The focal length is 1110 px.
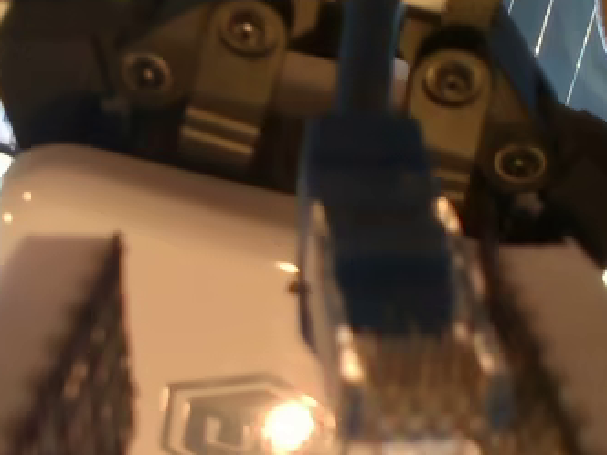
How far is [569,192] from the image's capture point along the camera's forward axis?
16.8 centimetres

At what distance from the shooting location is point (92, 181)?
0.538 ft

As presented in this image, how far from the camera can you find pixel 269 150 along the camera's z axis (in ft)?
0.563

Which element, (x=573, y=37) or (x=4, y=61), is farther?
(x=573, y=37)

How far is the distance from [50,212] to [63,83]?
0.075 feet

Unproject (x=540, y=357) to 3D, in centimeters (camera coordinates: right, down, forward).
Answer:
(2.0, 1.1, 9.1)

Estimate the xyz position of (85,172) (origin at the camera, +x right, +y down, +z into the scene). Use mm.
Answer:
(-32, -8, 165)

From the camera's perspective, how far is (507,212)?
171 mm

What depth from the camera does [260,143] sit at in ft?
0.556

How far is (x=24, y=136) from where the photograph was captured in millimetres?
182

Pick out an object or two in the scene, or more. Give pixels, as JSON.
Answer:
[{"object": "plug", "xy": [388, 284]}]

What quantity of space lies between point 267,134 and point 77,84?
3.1cm

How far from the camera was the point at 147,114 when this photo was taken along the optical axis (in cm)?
17.0

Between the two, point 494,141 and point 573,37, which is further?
point 573,37

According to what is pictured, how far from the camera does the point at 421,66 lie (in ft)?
0.497

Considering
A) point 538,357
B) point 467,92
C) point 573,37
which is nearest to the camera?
point 538,357

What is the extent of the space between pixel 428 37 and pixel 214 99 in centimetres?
3.2
